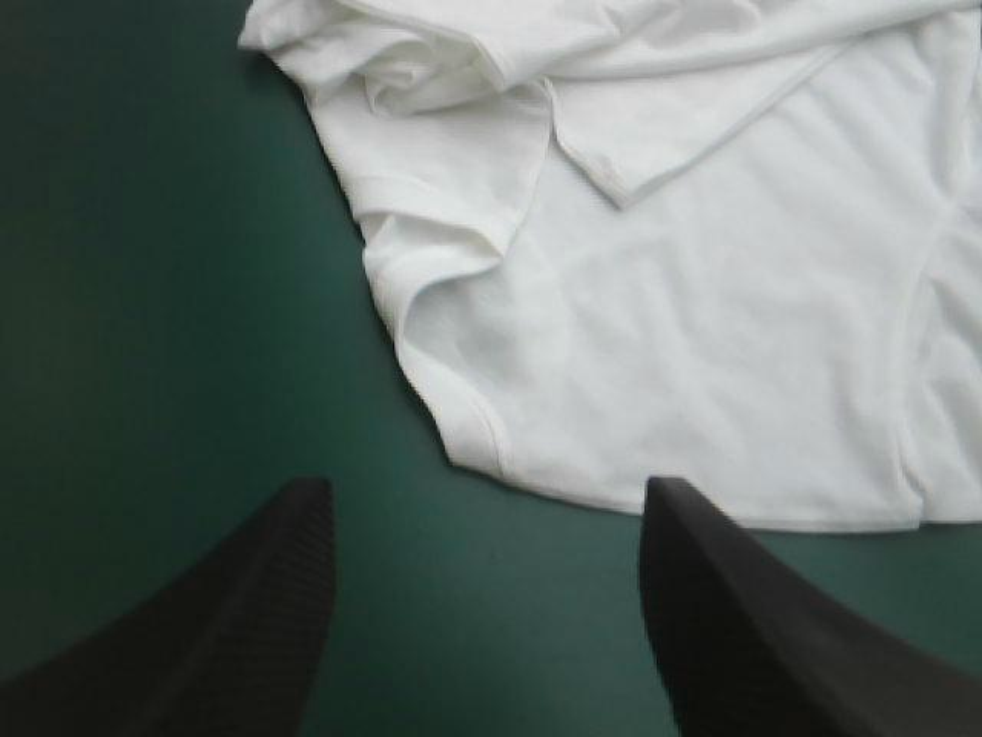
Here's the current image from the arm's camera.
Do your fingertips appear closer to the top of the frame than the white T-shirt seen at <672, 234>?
no

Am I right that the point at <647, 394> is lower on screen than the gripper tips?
no

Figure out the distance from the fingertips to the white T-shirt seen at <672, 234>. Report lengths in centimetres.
28.6

